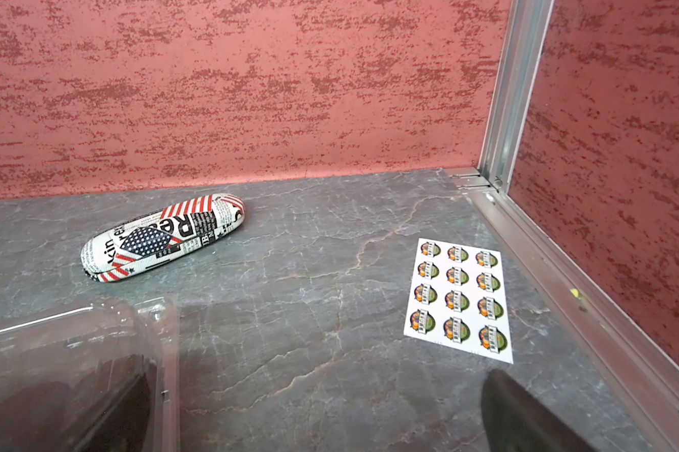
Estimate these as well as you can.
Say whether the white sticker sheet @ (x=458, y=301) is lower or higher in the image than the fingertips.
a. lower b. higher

b.

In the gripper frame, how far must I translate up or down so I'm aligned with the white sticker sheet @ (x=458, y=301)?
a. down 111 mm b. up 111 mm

a.

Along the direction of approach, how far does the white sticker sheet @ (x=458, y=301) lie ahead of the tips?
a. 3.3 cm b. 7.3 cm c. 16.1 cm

c.

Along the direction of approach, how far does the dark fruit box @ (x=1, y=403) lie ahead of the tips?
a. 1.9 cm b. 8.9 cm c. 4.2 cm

b.

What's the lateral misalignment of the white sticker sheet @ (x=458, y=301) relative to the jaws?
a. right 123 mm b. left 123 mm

a.

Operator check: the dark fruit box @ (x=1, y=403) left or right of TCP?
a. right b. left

b.

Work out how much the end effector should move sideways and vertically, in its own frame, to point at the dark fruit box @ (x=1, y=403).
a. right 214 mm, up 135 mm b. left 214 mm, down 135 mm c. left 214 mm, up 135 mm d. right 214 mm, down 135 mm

b.

